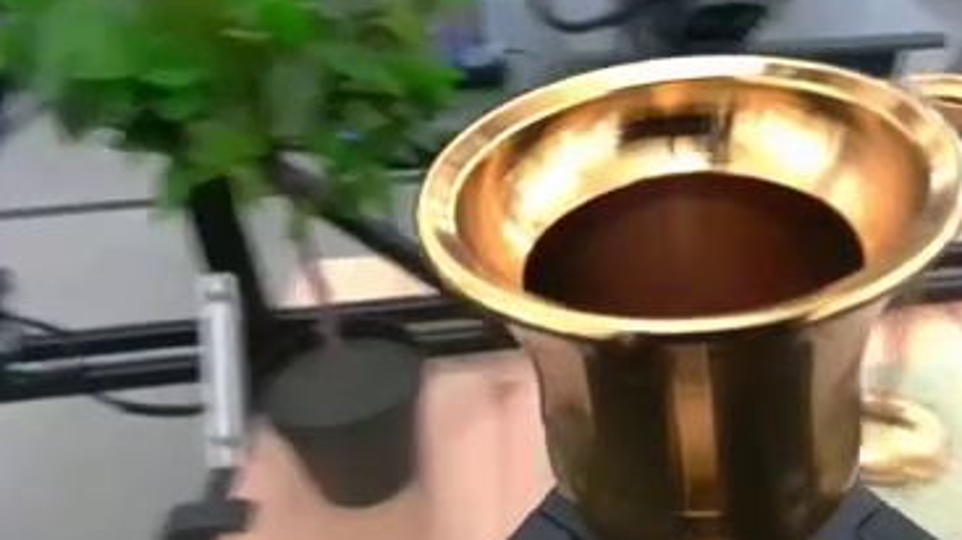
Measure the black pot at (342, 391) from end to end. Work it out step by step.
Physical span ~ 11.9 cm
Edges: (316, 347), (411, 479)
Span in the image = sqrt((411 - 316)**2 + (479 - 347)**2) = 163 px
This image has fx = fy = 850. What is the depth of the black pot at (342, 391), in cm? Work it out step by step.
Depth = focal length * physical span / span in the image = 850 * 11.9 / 163 = 62.1 cm
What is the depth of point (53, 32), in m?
0.35
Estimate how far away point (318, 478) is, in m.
0.59
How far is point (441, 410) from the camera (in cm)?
69.6
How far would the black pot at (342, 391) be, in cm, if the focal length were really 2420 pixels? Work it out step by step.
Depth = focal length * physical span / span in the image = 2420 * 11.9 / 163 = 176.7 cm
